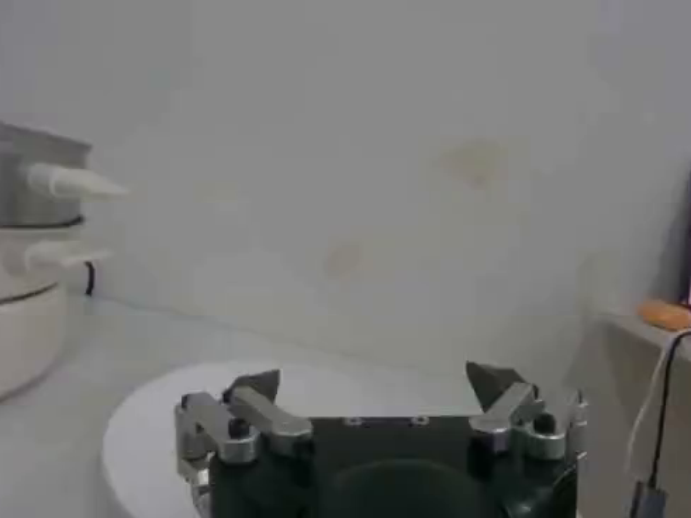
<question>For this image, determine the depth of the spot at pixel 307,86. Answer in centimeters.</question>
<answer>About 64.5 cm.</answer>
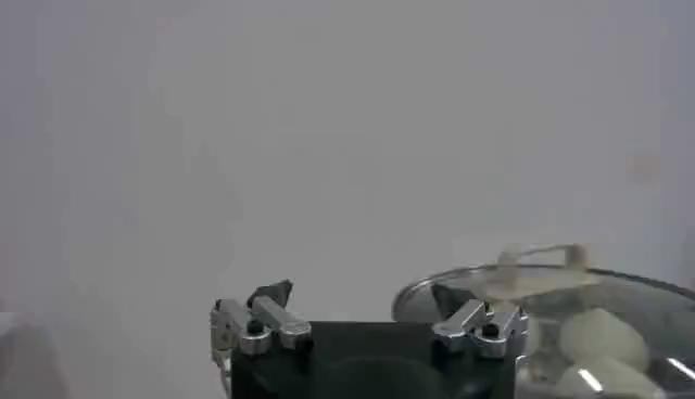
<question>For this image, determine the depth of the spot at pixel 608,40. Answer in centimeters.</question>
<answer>About 61.8 cm.</answer>
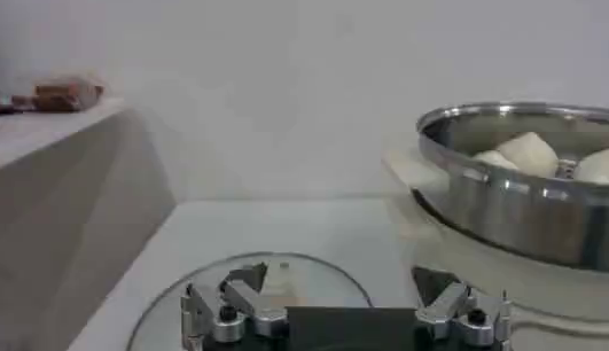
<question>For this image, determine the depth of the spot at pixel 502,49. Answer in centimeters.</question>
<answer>About 61.6 cm.</answer>
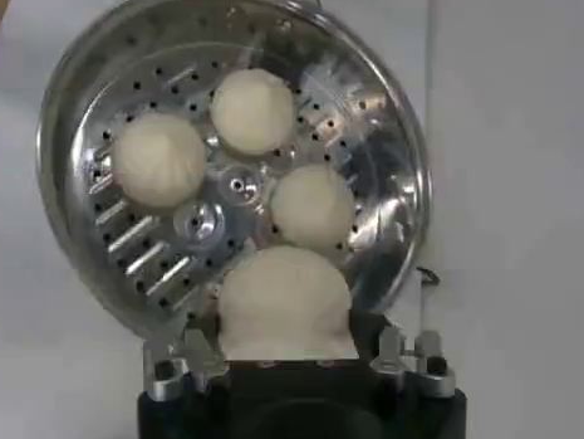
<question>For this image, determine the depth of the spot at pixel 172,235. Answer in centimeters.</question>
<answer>About 33.1 cm.</answer>
